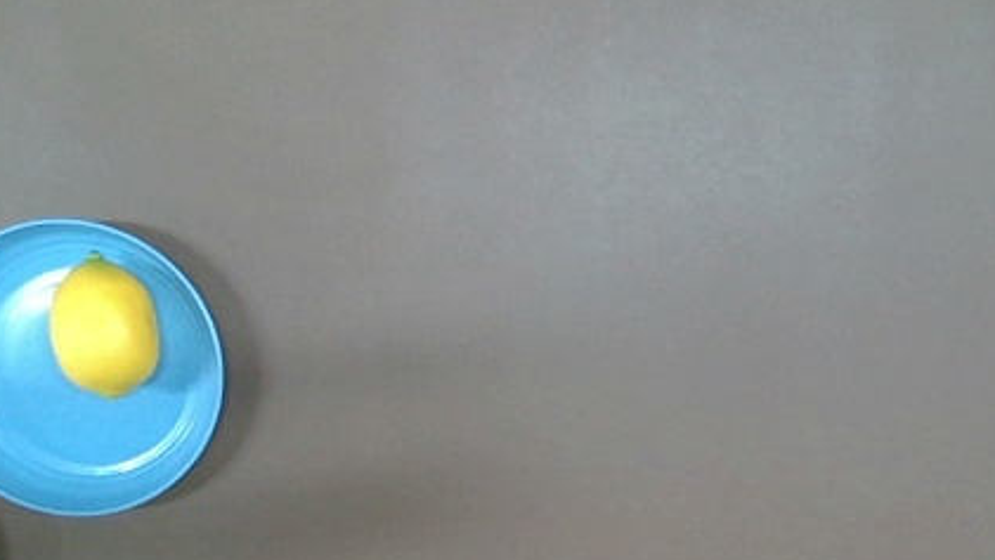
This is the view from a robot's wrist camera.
The lemon — how wide is it in reality?
=> 7.6 cm.
Tell me how far into the scene the lemon sits, measured from the camera.
=> 55.5 cm.
How much is the distance from the blue plate at 50,447 to the lemon at 105,324?
=> 13.0 cm.
